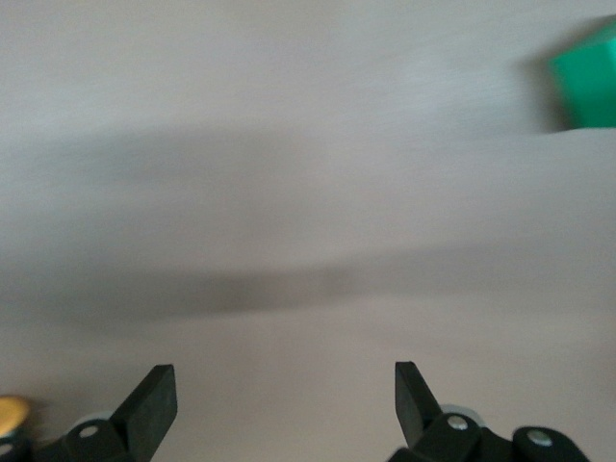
Q1. How far forward along the gripper's pointing direction does the green foam cube sit relative to the gripper's fingertips? [cm] Answer in a sentence.
A1. I'd say 5.0 cm.

Q2. Please give the horizontal and the vertical move that line up the jaws with the green foam cube. [cm] Answer in a sentence.
A2. I'd say 15.9 cm to the right and 14.3 cm up.

